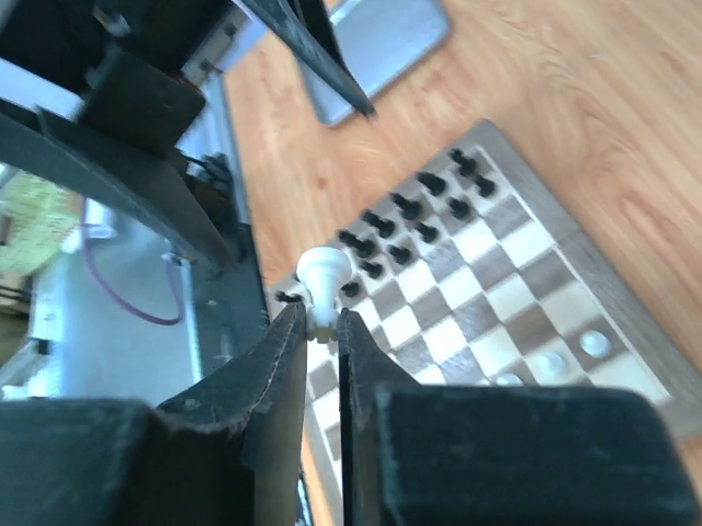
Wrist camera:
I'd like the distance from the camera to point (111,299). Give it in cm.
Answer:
about 77.0 cm
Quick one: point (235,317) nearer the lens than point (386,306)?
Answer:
no
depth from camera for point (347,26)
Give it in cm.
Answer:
about 61.9 cm
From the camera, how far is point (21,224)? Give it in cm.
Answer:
about 107.8 cm
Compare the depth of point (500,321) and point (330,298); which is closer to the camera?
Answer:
point (330,298)
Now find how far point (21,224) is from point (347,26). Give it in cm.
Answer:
about 92.1 cm
